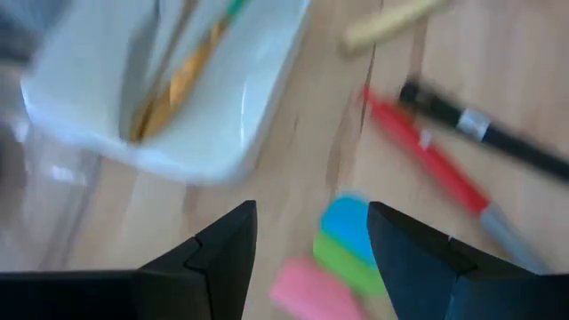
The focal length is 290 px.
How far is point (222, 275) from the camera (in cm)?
6.8
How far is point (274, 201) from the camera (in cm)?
23.2
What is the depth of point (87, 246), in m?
0.225
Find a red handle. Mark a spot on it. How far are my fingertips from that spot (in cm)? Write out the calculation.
Where the fingertips would meet: pixel (313, 213), depth ≈ 11.0 cm
Red handle: pixel (394, 121), depth ≈ 23.1 cm
Forward = object depth − fingertip depth = 23.1 − 11.0 = 12.1 cm
Right of the fingertips ≈ 7.6 cm
Down from the fingertips ≈ -5.2 cm
Total distance = √(forward² + right² + down²) = √(12.1² + 7.6² + (-5.2)²) = 15.2 cm
